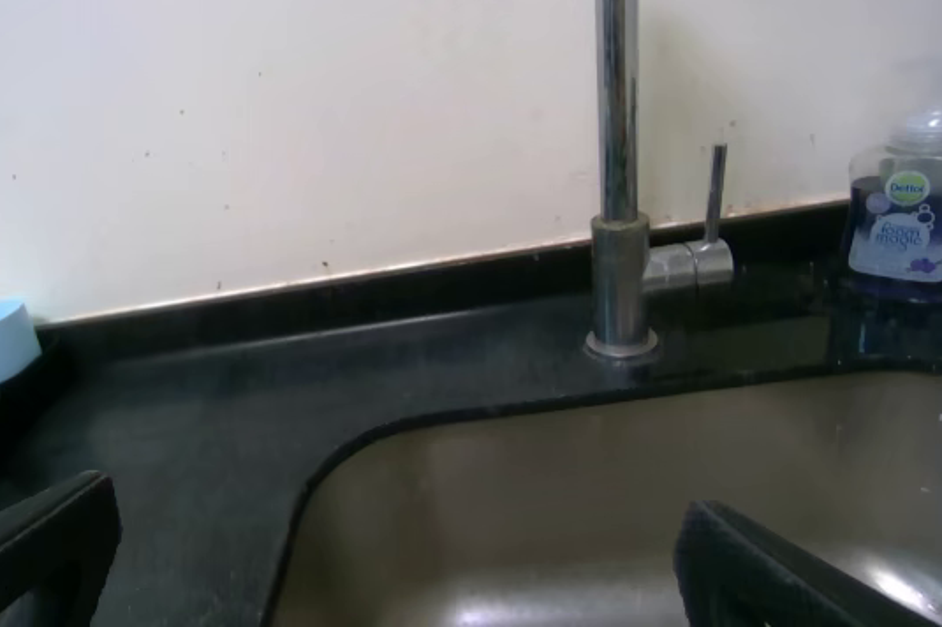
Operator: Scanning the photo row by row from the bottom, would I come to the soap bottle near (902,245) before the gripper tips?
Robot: no
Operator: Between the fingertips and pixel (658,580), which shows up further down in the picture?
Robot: pixel (658,580)
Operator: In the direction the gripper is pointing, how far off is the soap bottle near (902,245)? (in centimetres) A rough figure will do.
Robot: approximately 29 centimetres
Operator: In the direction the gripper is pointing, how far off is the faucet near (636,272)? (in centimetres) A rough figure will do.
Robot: approximately 27 centimetres
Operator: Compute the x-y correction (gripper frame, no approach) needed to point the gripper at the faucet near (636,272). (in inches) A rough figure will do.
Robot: 6 inches right, 3 inches down
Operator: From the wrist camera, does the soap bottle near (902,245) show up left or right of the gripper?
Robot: right
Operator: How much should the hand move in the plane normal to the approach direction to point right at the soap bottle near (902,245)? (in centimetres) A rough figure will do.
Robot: 33 centimetres right, 7 centimetres down
